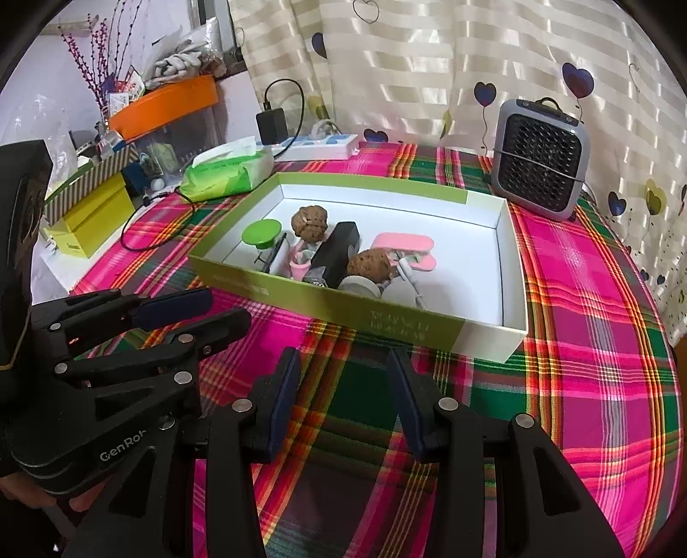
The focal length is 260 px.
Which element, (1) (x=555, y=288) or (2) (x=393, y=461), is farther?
(1) (x=555, y=288)

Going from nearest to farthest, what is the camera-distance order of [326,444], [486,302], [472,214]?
1. [326,444]
2. [486,302]
3. [472,214]

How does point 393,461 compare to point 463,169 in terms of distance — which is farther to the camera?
point 463,169

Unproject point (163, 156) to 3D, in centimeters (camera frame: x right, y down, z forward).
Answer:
(-37.2, -27.5, 40.5)

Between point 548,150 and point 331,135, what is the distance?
0.357 metres

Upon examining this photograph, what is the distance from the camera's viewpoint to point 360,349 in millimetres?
157

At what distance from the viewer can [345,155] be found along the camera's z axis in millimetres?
380

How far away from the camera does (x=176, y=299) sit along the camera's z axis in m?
0.137

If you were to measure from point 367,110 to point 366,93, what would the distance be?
0.035 meters

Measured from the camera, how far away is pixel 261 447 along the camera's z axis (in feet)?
0.207

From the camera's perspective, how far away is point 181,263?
0.239 metres

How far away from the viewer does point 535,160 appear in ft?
0.690

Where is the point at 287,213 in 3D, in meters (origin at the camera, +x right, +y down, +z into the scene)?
(-0.059, -0.080, 0.272)

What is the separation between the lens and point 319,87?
391mm

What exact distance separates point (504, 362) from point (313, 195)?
24.4 cm

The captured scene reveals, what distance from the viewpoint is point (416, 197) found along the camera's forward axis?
0.774 feet

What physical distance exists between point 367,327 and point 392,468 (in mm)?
85

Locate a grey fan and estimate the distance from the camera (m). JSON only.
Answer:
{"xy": [539, 159], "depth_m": 0.206}
